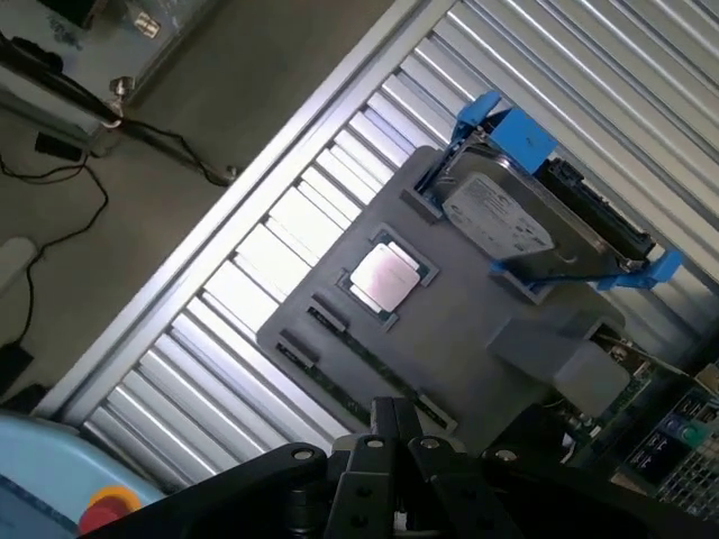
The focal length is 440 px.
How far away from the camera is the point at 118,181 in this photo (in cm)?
122.4

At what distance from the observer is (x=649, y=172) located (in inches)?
13.98

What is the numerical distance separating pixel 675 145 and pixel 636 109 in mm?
43

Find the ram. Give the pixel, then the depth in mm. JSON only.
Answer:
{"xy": [376, 361], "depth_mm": 347}

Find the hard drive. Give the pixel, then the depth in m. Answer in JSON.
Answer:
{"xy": [510, 220], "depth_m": 0.249}

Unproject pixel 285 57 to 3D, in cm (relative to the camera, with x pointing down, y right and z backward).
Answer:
(-58.4, -19.6, -118.4)

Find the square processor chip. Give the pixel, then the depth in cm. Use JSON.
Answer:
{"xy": [384, 275], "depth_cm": 33.3}

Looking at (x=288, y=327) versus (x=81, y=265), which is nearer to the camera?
(x=288, y=327)

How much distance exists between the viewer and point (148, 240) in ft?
3.978

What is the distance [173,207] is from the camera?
3.976 feet

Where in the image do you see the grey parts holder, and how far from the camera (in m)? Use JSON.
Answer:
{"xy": [483, 337], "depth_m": 0.346}

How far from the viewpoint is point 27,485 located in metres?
0.312

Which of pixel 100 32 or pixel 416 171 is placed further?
pixel 100 32

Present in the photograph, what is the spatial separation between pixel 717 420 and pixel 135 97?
1.376 metres

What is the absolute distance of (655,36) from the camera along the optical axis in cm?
35.7

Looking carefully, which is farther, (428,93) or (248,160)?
(248,160)

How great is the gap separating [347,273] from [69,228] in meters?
1.203

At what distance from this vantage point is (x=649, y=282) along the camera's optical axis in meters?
0.195

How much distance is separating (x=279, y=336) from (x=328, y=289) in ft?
0.174

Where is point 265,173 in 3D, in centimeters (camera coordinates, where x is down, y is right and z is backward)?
(-8.2, -7.5, -35.7)

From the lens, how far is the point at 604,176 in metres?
0.356
